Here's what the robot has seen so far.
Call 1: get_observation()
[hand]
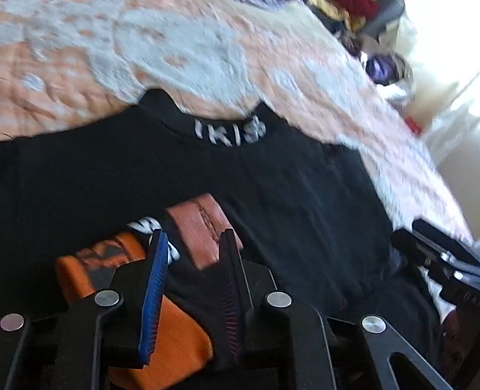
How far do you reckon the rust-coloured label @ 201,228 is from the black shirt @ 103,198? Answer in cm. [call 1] 6.9 cm
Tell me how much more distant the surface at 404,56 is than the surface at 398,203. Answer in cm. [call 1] 119.0 cm
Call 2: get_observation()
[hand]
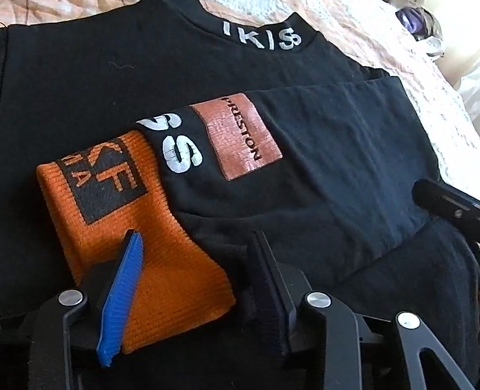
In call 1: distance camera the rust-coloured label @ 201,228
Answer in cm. 20.9 cm
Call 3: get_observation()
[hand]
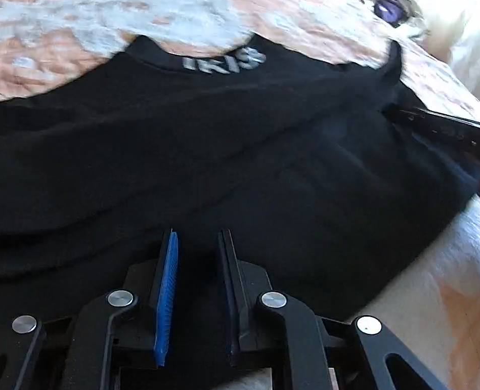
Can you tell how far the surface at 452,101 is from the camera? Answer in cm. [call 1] 134.4 cm
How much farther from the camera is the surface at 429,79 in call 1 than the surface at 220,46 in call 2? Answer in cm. 132.4 cm
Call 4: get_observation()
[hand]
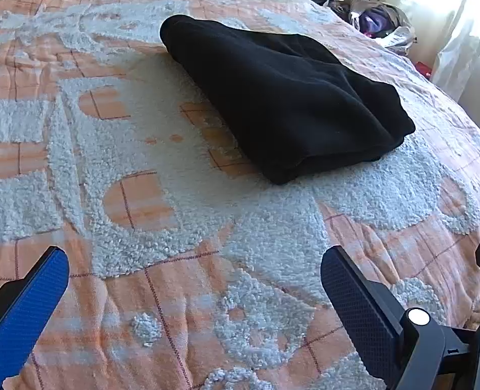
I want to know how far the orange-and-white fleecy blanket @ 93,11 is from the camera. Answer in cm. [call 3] 29.1 cm
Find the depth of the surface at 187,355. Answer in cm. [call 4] 15.1 cm
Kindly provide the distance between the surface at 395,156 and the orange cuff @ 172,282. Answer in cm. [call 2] 22.6 cm
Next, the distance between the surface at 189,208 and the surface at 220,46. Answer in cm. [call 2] 11.9 cm
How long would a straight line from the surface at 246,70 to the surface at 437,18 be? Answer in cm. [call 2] 189.2 cm
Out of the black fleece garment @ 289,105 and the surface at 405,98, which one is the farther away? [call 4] The surface at 405,98
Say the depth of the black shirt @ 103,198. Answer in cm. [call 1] 17.8 cm
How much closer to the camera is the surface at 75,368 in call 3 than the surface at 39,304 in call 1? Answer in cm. 7.9 cm
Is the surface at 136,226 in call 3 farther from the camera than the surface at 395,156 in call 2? No
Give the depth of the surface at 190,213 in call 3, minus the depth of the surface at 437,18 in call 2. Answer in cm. -119.3 cm
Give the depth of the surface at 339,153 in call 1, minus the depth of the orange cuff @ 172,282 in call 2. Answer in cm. 25.9 cm
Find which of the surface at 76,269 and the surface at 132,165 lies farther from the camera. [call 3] The surface at 132,165
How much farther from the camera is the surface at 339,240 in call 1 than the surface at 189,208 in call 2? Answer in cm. 15.3 cm
